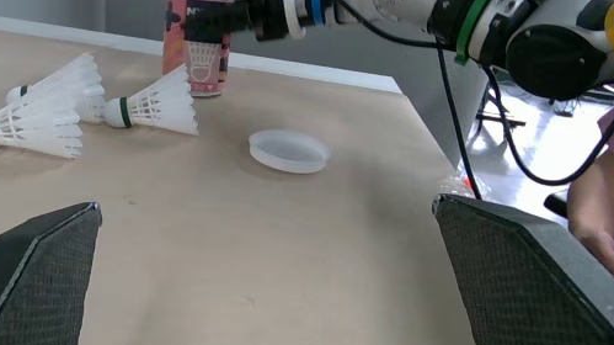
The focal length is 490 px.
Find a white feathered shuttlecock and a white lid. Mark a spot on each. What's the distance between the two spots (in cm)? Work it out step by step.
White feathered shuttlecock: at (164, 104), depth ≈ 43.0 cm
White lid: at (291, 150), depth ≈ 43.1 cm
Gap in the image plane ≈ 11.9 cm
Depth gap = 43.1 − 43.0 = 0.1 cm
Distance = √(gap in the image plane² + depth gap²) = √(11.9² + 0.1²) = 11.9 cm
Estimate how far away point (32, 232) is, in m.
0.08
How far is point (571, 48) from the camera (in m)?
0.33
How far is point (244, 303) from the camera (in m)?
0.25
